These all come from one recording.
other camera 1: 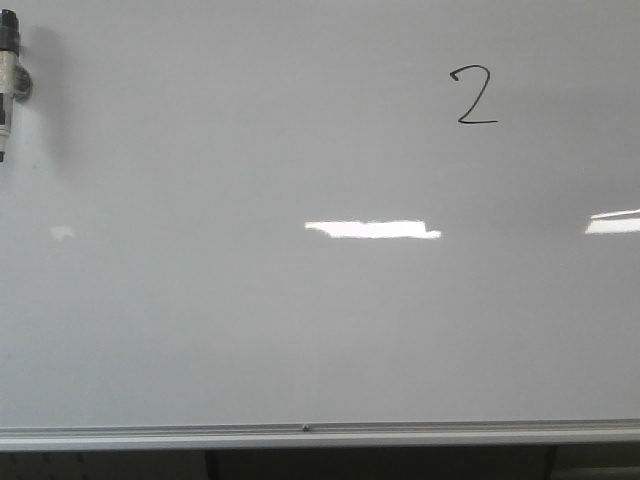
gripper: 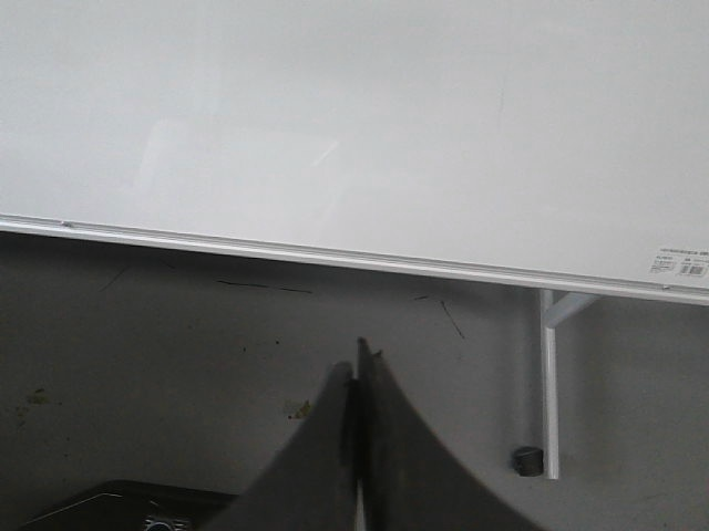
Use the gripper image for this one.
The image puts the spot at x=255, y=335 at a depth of 111.3 cm.
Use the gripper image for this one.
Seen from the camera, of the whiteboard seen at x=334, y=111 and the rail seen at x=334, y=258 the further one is the rail.
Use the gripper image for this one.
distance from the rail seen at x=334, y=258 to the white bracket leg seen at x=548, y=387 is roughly 67.5 cm
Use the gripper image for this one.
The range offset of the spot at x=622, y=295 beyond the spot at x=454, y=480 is 38.5 cm.
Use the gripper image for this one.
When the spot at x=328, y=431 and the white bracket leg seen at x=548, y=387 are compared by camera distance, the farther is the white bracket leg seen at x=548, y=387.
